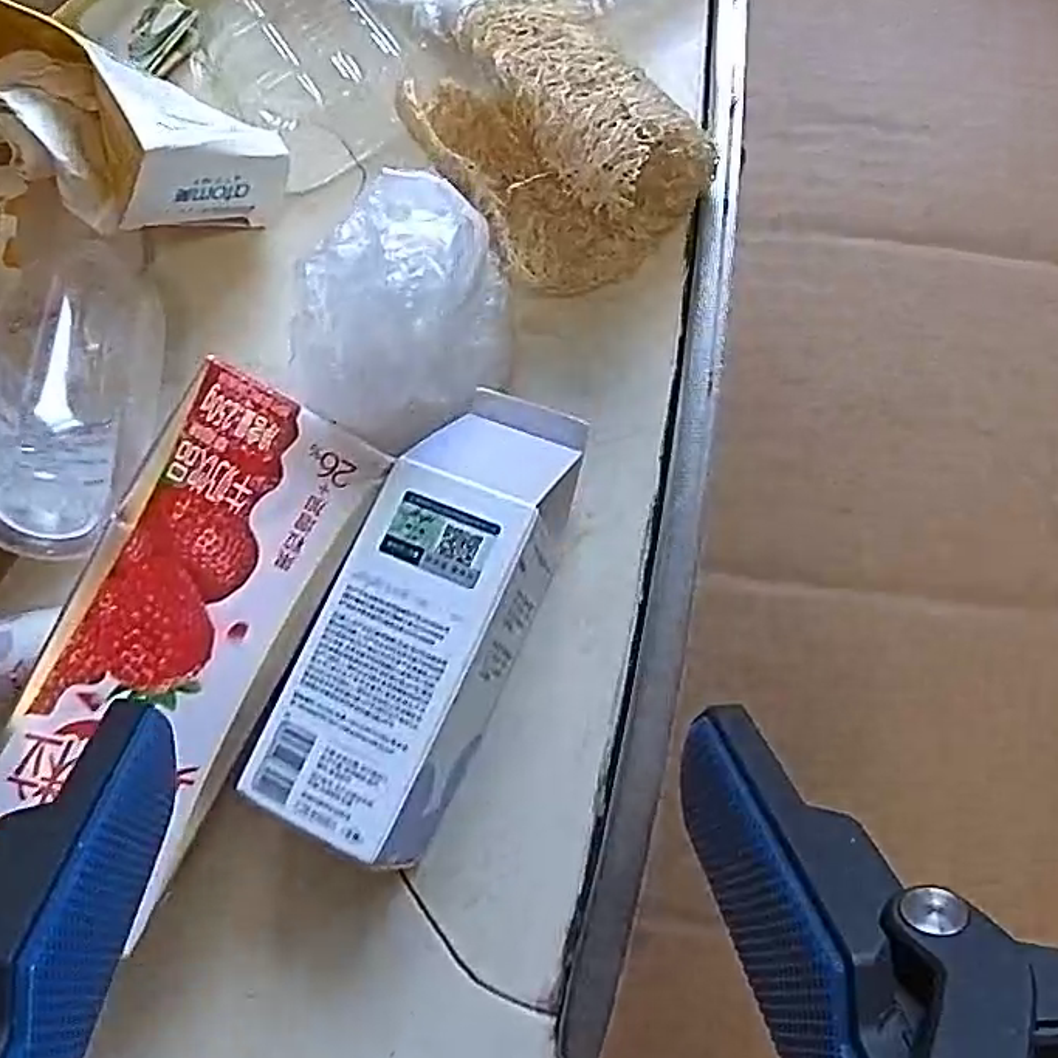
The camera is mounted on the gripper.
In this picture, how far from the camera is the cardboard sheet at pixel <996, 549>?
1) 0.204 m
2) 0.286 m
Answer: 1)
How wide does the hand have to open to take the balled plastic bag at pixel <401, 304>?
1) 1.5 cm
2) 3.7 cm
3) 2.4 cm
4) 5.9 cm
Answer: 4)
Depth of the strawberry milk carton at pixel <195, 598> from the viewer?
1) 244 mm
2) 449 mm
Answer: 1)
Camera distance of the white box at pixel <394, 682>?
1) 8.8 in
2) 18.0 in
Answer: 1)
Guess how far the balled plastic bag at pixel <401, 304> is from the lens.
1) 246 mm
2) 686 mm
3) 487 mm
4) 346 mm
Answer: 1)
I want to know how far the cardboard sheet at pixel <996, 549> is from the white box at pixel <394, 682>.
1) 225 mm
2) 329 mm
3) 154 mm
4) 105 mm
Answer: 3)
